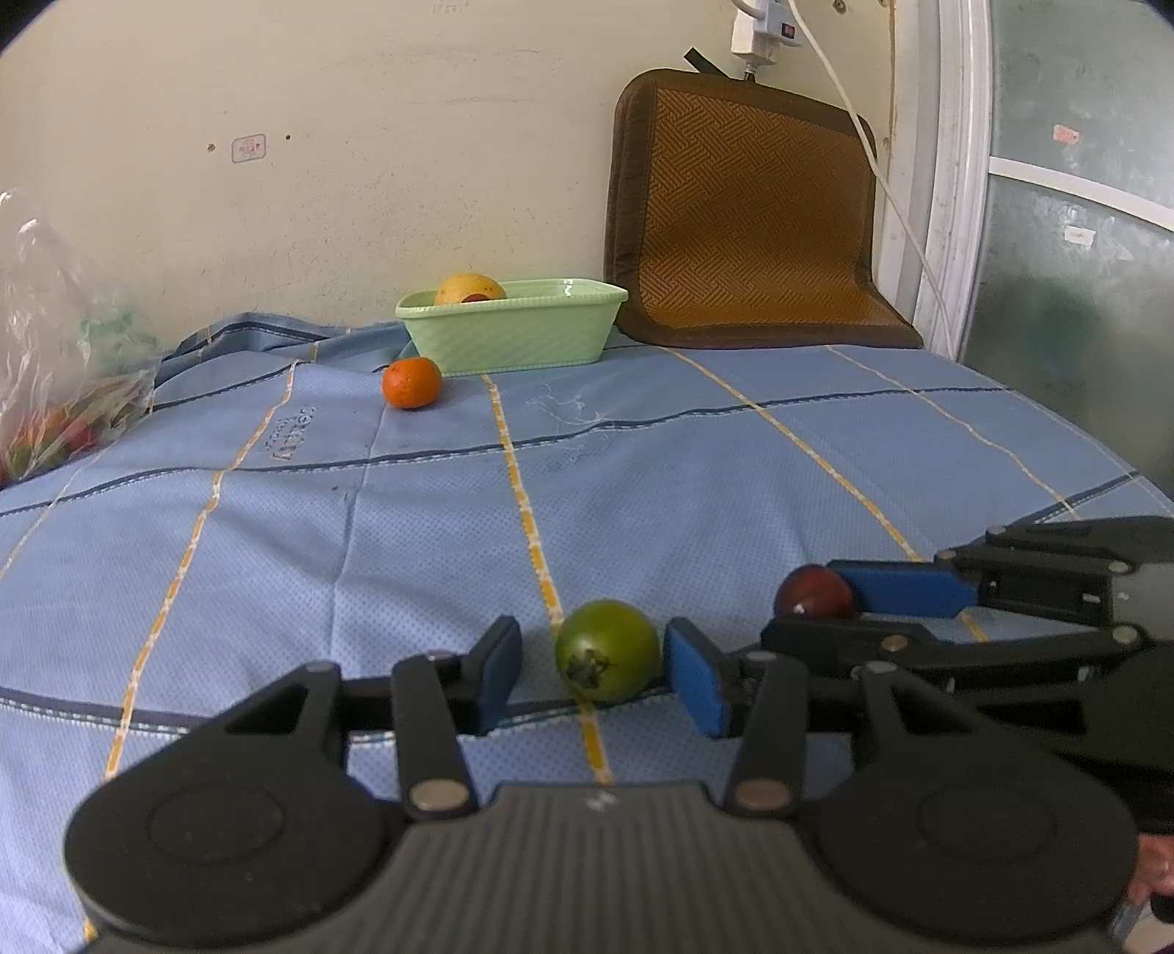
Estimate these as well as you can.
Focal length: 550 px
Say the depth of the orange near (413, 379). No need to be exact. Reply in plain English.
The estimated depth of the orange near (413, 379) from the camera is 302 millimetres.
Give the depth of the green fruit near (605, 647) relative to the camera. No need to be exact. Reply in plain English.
From where the picture was taken, the green fruit near (605, 647) is about 136 millimetres away.
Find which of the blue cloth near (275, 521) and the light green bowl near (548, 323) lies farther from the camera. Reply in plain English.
In this photo, of the blue cloth near (275, 521) and the light green bowl near (548, 323), the more distant one is the light green bowl.
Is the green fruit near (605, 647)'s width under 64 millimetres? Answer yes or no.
yes
